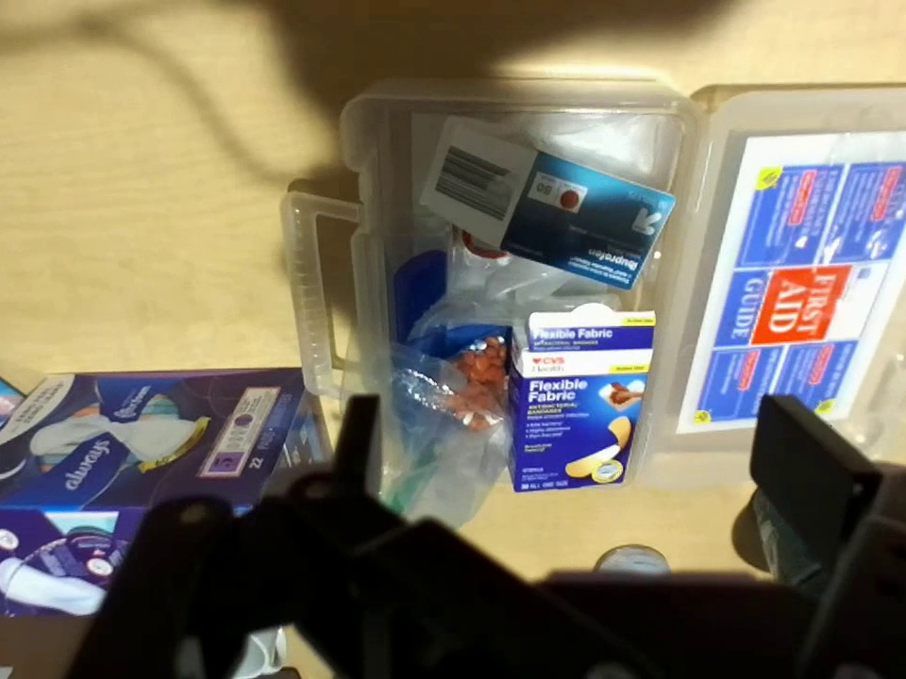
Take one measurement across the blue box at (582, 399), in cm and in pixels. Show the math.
True size ≈ 7.9 cm
Edges: (510, 393), (639, 404)
Apparent size = sqrt((639 - 510)^2 + (404 - 393)^2) = 129 px
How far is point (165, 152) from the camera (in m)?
0.410
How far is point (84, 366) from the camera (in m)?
0.502
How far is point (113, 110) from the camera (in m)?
0.399
